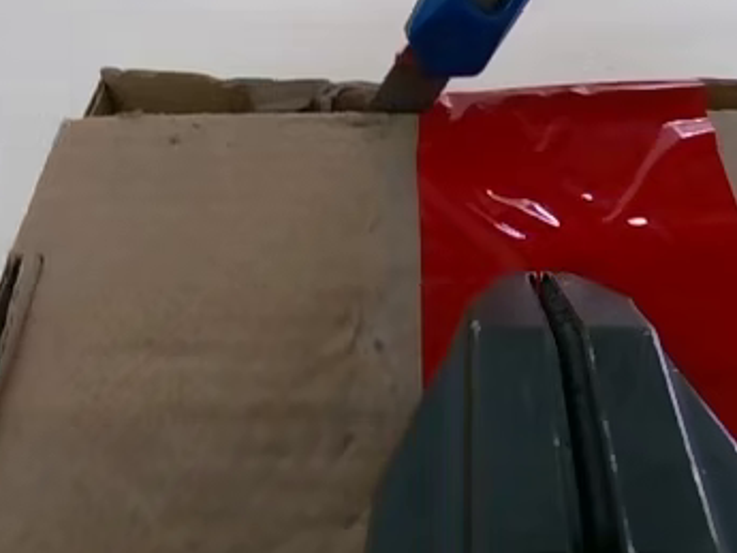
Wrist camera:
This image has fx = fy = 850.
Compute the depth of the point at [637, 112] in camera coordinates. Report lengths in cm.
12.4 cm

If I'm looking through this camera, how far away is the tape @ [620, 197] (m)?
0.114 m

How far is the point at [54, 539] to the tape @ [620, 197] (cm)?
8.0 cm

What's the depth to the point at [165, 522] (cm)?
9.3 cm

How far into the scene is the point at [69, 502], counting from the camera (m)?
0.094 m

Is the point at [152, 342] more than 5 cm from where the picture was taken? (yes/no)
Yes

